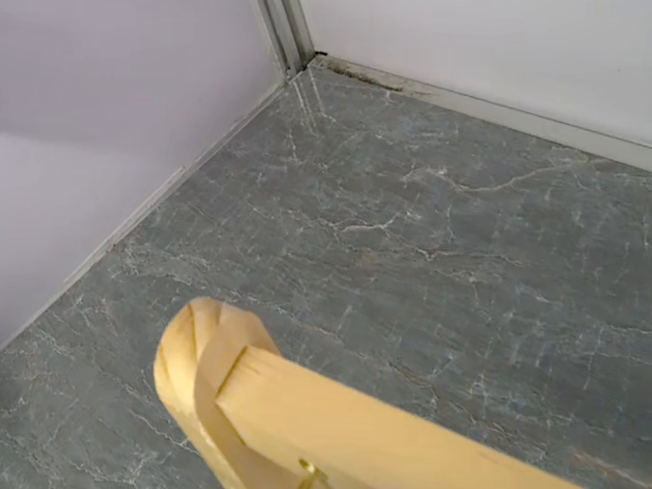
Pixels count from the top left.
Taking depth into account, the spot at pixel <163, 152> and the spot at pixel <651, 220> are 42.5 centimetres apart.
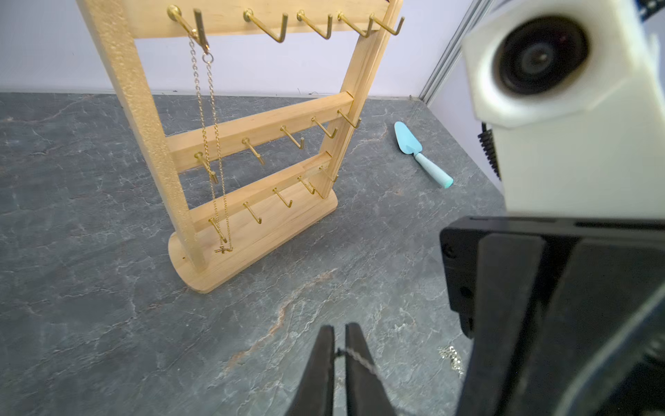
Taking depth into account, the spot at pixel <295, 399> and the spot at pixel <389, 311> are 31.1 centimetres apart.
